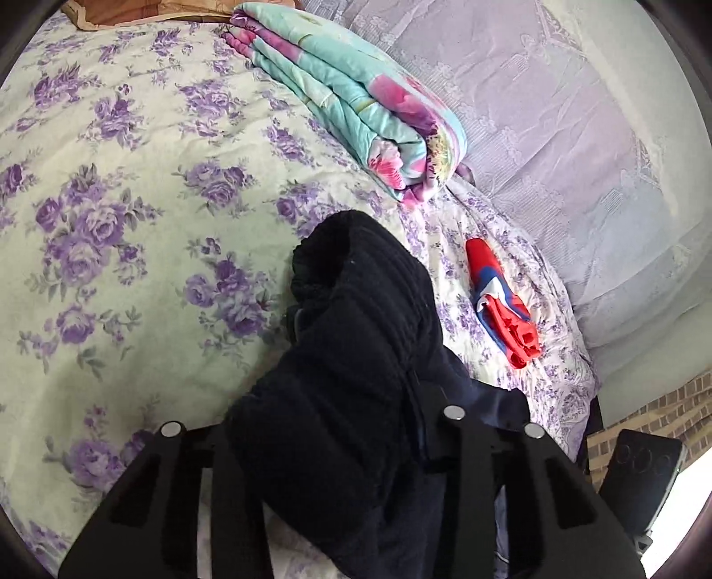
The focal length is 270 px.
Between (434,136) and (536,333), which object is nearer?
(434,136)

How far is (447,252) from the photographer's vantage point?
1.326 feet

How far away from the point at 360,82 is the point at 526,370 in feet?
2.082

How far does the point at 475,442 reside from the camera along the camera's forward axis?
6.2cm

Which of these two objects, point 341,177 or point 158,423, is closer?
point 158,423

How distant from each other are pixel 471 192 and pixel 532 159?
208 mm

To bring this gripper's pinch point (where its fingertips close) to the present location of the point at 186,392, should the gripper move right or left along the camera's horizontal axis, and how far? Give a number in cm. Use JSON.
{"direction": "left", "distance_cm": 6.8}

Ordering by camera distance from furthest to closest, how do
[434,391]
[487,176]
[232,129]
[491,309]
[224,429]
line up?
[487,176] > [491,309] > [232,129] > [434,391] > [224,429]

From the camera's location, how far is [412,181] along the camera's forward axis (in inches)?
12.70

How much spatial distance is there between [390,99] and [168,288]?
314 millimetres

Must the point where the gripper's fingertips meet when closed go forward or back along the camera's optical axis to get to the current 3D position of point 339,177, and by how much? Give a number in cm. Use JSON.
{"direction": "forward", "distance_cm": 12.4}

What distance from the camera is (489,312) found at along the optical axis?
383mm

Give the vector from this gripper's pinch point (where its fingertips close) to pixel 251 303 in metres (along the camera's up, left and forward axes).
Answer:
(0.030, 0.052, 0.004)

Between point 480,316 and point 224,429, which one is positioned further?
point 480,316

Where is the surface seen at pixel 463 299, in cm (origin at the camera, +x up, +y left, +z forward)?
(-0.9, -15.7, 36.6)

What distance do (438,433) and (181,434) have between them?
0.257ft

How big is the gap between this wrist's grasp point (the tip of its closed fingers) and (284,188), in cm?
13.8

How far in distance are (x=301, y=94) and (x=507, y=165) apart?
55.9 centimetres

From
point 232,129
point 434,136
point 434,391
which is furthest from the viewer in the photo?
point 434,136

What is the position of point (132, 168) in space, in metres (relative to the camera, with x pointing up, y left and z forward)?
(0.073, 0.129, 0.109)

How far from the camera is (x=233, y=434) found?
68mm

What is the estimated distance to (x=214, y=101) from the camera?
6.90 inches

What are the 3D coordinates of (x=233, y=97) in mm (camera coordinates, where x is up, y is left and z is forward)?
(187, 114, 195)

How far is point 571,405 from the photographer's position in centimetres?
62.6

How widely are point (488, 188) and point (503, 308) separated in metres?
0.415

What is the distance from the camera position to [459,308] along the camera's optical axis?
34.9 centimetres

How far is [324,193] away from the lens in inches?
8.67
